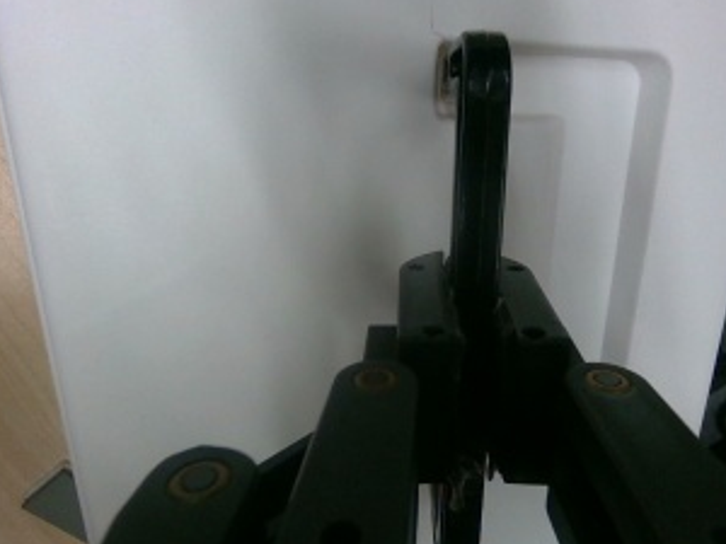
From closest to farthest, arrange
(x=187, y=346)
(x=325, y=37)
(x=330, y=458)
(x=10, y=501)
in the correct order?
(x=330, y=458)
(x=325, y=37)
(x=187, y=346)
(x=10, y=501)

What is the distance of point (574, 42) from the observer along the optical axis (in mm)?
173

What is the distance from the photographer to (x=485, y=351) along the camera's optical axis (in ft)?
0.286

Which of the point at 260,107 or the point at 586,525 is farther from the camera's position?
the point at 260,107

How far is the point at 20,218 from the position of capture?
0.632 feet

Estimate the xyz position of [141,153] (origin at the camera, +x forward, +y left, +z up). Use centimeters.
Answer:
(17.1, 6.9, 3.7)

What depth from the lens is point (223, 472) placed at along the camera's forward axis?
0.062m

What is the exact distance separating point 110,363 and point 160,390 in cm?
1.9

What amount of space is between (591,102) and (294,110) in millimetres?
104

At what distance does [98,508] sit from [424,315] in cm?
18.3

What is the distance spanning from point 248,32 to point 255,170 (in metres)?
0.042

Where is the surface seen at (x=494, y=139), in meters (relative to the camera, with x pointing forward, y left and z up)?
(0.080, -0.020, 0.020)

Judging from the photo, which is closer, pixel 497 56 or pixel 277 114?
pixel 497 56

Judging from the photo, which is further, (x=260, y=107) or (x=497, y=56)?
(x=260, y=107)

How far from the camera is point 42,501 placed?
21.8 centimetres

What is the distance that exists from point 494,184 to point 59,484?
8.60 inches

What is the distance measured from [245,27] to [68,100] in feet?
0.184

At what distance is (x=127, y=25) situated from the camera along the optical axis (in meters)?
0.156

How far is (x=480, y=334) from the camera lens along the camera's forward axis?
0.088 metres

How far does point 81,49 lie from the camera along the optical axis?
0.156m

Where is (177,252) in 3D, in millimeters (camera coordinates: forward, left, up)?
(180, 61, 6)

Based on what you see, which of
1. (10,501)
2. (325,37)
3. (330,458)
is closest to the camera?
(330,458)

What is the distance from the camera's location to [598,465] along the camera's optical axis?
60 millimetres
